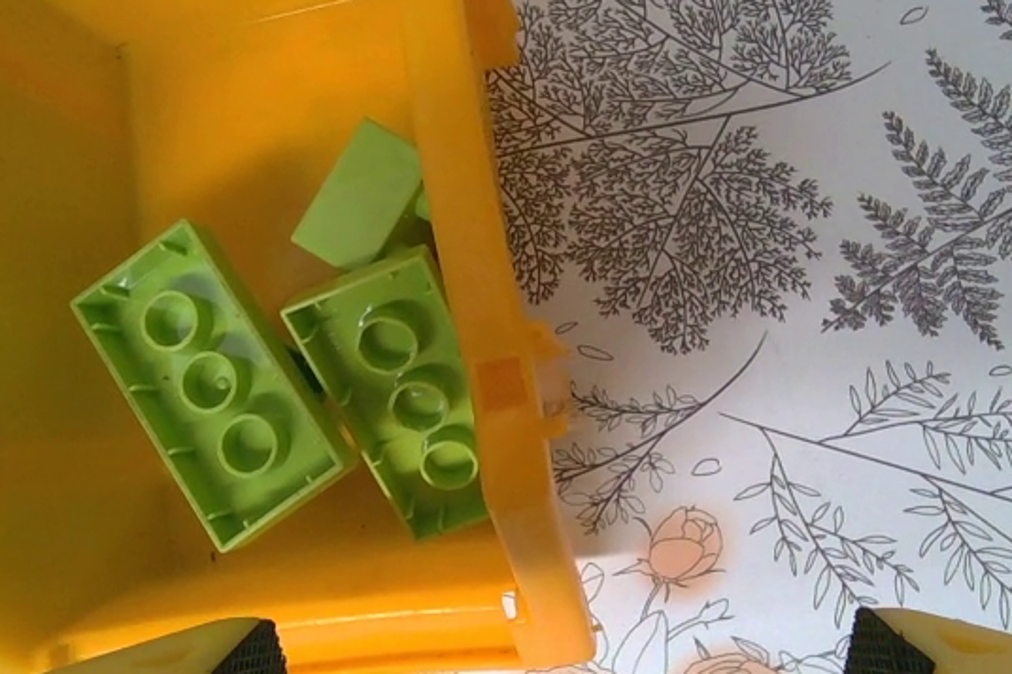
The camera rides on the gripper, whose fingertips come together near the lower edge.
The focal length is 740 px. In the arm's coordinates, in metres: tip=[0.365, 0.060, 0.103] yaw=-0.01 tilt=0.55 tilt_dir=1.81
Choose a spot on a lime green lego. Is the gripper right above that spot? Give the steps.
Lime green lego: at (208, 378)
Going straight down, the gripper lands at: (595, 587)
Gap right in the picture ≈ -0.083 m
Gap up in the picture ≈ 0.040 m
Picture right, in the arm's axes = (cos(yaw), sin(yaw)) = (cos(-0.01), sin(-0.01)) = (1.000, -0.010)
Picture up, in the arm's axes = (-sin(yaw), cos(yaw)) = (0.010, 1.000)
Move = gap right × picture right + gap up × picture up = -0.083 × (1.000, -0.010) + 0.040 × (0.010, 1.000) = (-0.083, 0.041) m
New position = tip + move = (0.365, 0.060) + (-0.083, 0.041) = (0.282, 0.101) m
Length of the move = √((-0.083)² + 0.041²) = 0.093 m
Lined up (within 0.02 m)? 0.093 ≥ 0.02, so no
